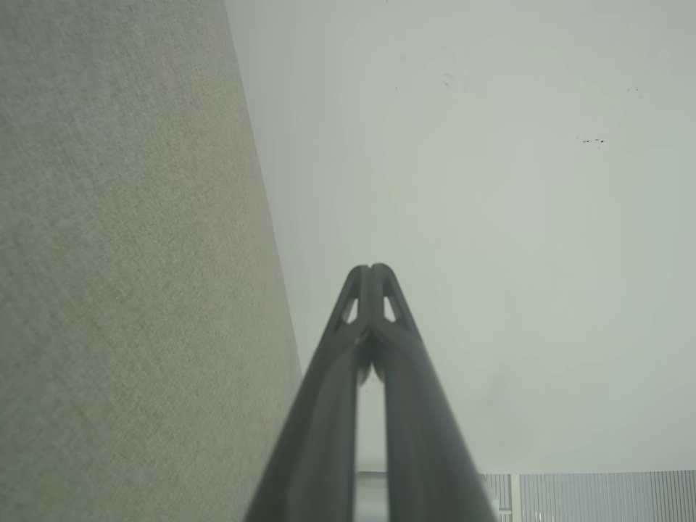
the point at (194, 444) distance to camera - 26.4 centimetres
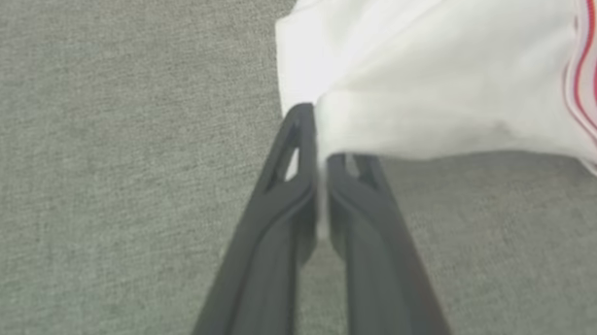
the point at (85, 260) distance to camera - 16.9 centimetres
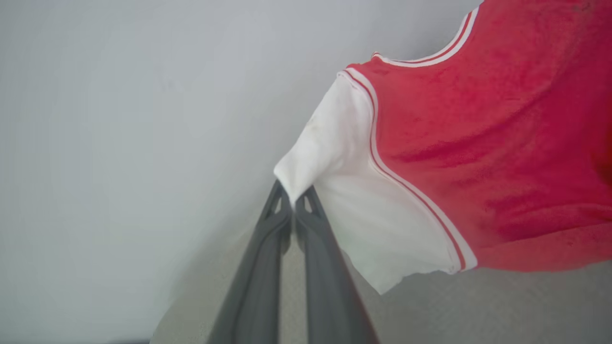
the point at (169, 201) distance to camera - 51.3 centimetres
